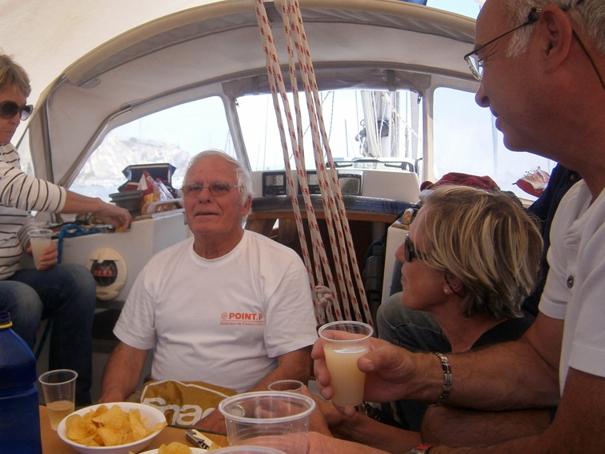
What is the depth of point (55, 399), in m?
1.074
